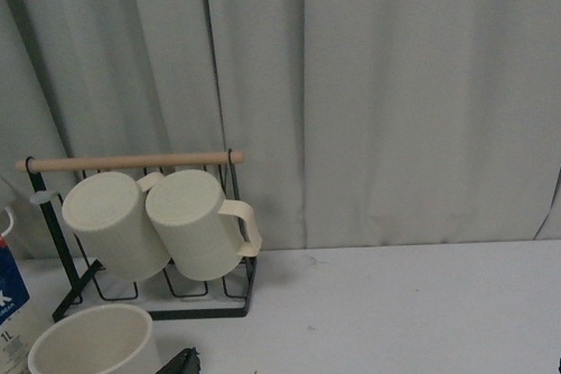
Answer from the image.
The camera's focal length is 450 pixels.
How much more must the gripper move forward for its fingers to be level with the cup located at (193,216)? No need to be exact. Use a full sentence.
The cup located at (193,216) lies ahead of the gripper tips, along the gripper axis, by 0.30 m.
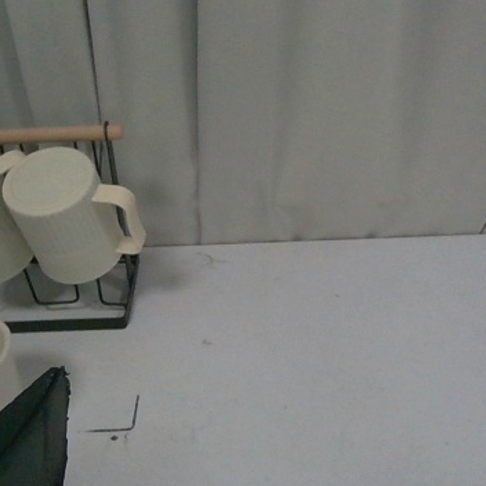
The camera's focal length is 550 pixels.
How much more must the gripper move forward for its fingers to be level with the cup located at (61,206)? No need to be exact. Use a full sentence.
The cup located at (61,206) lies ahead of the gripper tips, along the gripper axis, by 0.30 m.
